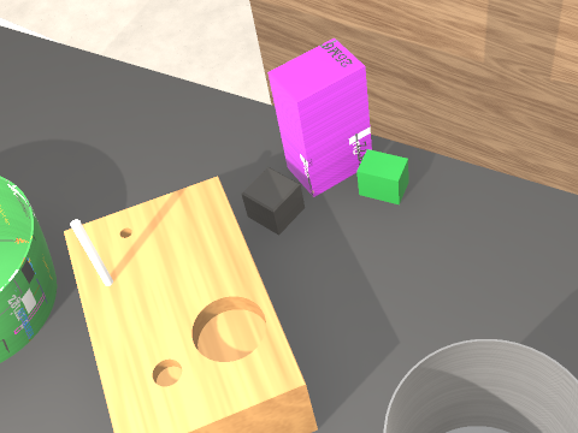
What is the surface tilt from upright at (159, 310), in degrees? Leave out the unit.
90

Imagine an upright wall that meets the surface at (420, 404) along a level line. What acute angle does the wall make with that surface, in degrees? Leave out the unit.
2

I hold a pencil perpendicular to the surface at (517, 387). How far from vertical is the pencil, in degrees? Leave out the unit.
88

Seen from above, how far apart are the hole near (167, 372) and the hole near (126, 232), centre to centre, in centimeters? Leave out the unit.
9.6

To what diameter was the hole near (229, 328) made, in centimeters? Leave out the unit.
3.9

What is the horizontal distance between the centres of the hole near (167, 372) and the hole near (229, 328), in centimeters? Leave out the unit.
3.8

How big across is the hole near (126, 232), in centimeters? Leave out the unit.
0.7

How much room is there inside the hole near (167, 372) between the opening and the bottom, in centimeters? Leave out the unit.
0.8

